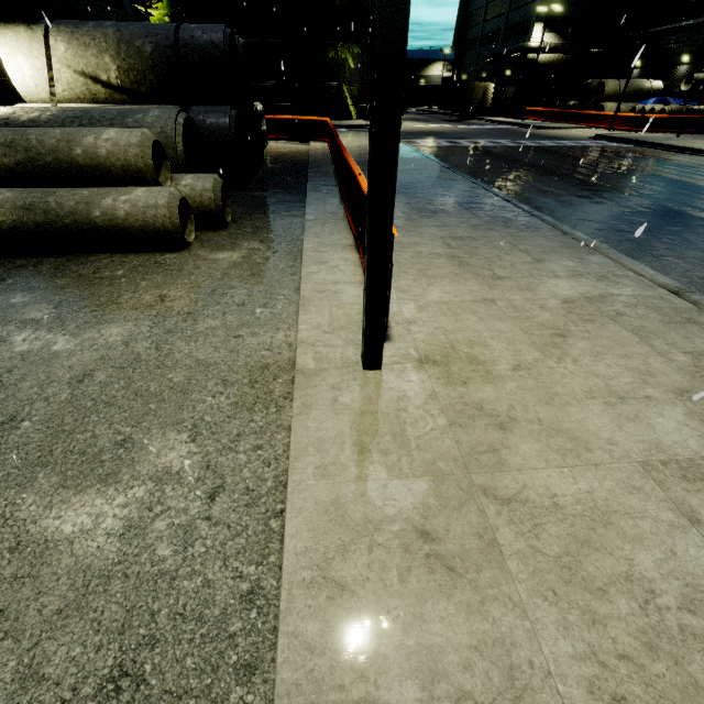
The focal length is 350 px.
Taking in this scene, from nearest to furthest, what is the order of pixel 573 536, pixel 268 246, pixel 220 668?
pixel 220 668 < pixel 573 536 < pixel 268 246

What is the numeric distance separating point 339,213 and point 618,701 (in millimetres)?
7831

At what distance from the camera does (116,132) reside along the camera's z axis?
5.75 metres

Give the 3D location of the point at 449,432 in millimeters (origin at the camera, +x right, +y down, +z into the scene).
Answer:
(760, 631, 2748)

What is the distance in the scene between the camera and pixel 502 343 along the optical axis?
3.75 metres

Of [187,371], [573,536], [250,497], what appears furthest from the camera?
[187,371]

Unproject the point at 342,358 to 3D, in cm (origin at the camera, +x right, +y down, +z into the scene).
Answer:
(-9, 6, 351)

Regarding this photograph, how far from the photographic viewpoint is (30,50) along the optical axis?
877cm

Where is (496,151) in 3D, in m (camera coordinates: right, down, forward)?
(7.85, -10.90, 19.11)

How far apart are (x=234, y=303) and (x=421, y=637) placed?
4.09m

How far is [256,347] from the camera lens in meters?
3.89

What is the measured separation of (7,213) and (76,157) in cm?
138

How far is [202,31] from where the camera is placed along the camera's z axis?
9.09 meters

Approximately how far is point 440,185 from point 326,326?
8363 millimetres

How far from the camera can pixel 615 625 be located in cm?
176

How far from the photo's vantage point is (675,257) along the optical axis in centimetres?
657

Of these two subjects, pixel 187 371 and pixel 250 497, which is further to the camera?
pixel 187 371

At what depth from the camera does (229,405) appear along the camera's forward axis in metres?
3.16

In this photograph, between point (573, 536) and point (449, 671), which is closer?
point (449, 671)

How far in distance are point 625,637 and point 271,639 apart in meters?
1.75

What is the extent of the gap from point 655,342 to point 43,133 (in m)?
9.09

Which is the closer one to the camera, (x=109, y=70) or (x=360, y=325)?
(x=360, y=325)

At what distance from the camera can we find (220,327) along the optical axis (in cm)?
421
